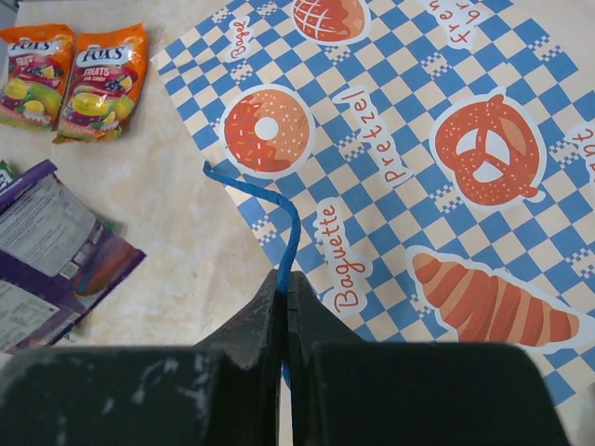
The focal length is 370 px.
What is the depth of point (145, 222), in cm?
47.5
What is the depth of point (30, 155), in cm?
56.7
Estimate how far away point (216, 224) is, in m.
0.44
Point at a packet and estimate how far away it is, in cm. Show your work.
Position in the image: (110, 62)
Edge pixels: (92, 139), (117, 30)
Size in pixels = √((117 − 92)² + (139 − 30)²) = 112 px
Physical size ≈ 15.9 cm
Depth = focal length × physical size ÷ size in pixels = 370 × 15.9 ÷ 112 = 52.5 cm
